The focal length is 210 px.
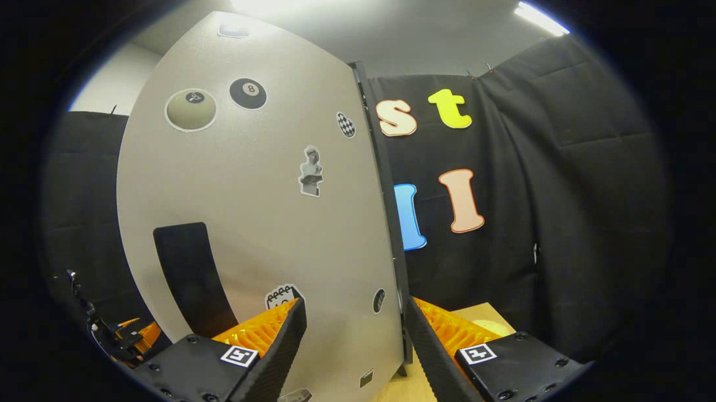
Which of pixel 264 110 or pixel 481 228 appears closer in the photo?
pixel 264 110

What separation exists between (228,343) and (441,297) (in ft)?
2.947

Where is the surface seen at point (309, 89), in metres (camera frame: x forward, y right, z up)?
(0.238, -0.063, 0.172)

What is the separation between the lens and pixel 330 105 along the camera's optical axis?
0.890 ft

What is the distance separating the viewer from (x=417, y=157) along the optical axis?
82.3 centimetres

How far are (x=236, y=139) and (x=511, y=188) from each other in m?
0.947

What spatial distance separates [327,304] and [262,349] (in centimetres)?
14.5

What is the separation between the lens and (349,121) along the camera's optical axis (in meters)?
0.307

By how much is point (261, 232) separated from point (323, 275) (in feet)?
0.295

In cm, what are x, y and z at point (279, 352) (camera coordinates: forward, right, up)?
(7.2, -3.9, -8.5)

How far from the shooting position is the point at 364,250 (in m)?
0.283

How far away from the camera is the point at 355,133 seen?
31.5 cm

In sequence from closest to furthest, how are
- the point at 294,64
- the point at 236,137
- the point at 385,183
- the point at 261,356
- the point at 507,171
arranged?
1. the point at 261,356
2. the point at 236,137
3. the point at 294,64
4. the point at 385,183
5. the point at 507,171

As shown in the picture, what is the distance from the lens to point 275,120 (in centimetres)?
18.6

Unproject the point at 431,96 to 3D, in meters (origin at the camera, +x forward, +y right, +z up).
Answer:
(0.849, 0.354, 0.581)

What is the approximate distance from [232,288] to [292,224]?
0.286 feet

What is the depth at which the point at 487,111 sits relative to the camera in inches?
30.44

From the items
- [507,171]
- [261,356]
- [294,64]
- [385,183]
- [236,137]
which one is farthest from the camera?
[507,171]

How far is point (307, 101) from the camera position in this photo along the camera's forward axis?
0.758 feet

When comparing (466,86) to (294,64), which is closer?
(294,64)

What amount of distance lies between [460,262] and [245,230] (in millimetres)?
843

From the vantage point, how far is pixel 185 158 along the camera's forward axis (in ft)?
0.353

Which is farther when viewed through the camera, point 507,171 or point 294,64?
point 507,171
